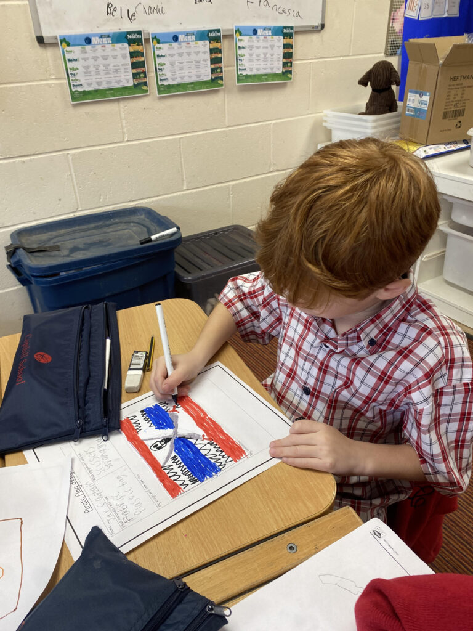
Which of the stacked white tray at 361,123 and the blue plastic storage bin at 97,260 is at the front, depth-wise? The blue plastic storage bin
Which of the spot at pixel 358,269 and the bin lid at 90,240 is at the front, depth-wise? The spot at pixel 358,269
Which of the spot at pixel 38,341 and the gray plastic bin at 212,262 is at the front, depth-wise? The spot at pixel 38,341
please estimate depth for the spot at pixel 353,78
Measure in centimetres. Roughly 243.0 centimetres
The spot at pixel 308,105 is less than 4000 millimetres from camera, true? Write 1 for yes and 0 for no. 1
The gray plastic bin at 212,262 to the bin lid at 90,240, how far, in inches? Roughly 16.8 inches
